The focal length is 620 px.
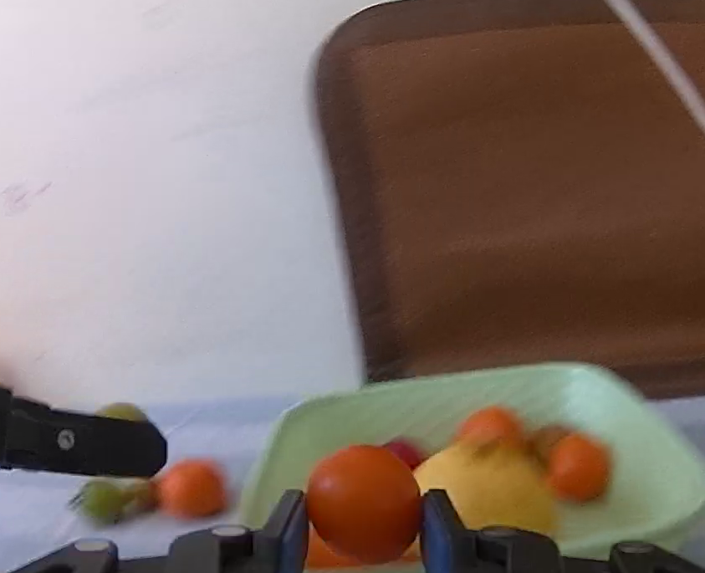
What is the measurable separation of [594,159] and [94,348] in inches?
19.03

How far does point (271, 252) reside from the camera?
1.727 feet

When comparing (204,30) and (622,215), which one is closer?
(622,215)

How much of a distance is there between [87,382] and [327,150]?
0.338 m

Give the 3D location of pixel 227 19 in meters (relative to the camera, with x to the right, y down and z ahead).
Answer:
(-0.105, -0.229, 0.490)

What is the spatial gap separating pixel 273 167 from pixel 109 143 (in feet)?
0.527

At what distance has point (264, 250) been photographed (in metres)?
0.527

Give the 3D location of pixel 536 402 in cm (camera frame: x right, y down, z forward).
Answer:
(10.1, 6.3, 32.9)

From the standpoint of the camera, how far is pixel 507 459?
0.738ft

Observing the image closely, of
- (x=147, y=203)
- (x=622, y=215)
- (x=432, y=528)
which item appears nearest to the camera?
(x=432, y=528)

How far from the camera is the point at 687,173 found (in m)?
0.438

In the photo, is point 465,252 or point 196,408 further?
point 196,408

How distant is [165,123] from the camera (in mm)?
518

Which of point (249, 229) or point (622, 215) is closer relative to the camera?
point (622, 215)

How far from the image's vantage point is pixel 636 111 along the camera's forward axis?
43.3 cm

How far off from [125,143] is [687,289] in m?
0.498

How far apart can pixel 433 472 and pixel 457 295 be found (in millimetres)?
273

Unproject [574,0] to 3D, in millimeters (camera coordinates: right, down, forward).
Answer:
(165, -220, 417)

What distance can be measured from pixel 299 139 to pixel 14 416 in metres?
0.403

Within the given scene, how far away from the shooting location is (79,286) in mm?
567

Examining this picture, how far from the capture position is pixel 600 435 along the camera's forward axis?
0.289 metres

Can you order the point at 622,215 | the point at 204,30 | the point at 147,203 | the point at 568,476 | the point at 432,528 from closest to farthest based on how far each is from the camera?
the point at 432,528 → the point at 568,476 → the point at 622,215 → the point at 204,30 → the point at 147,203

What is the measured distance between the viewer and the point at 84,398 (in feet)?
1.943
